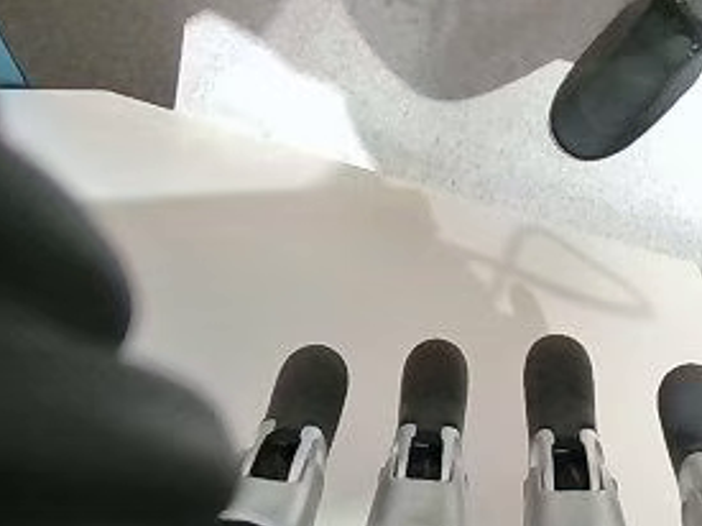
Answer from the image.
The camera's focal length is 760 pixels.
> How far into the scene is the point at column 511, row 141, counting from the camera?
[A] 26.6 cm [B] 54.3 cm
B
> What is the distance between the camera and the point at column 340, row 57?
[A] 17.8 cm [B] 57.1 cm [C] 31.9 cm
B
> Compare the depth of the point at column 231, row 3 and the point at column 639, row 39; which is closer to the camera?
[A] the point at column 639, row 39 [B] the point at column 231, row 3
A
